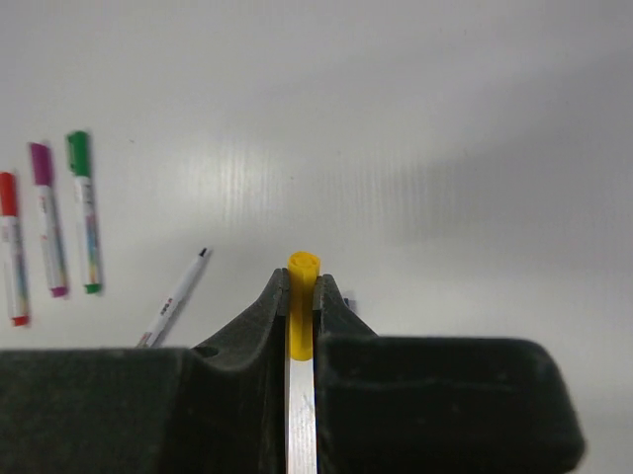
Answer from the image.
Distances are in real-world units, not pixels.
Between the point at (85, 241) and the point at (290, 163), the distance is 7.4 inches.
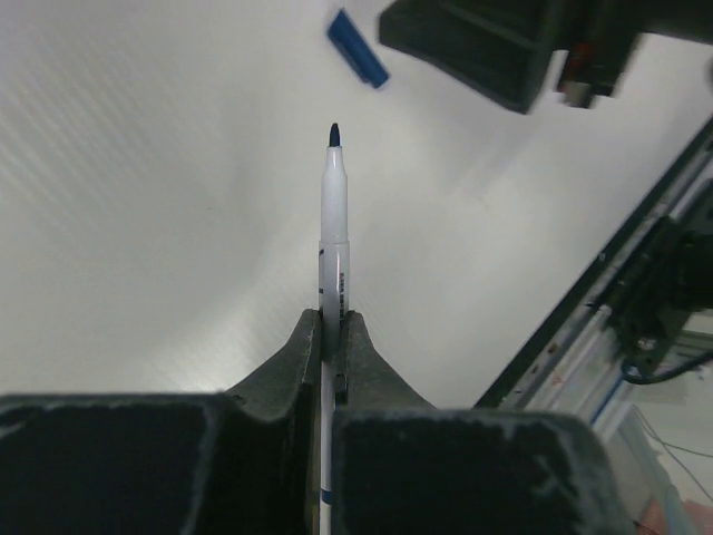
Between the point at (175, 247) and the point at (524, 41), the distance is 6.4 inches.
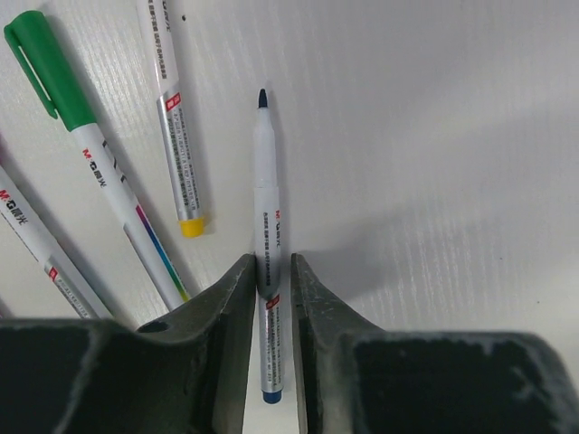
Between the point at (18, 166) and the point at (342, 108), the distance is 5.2 inches.
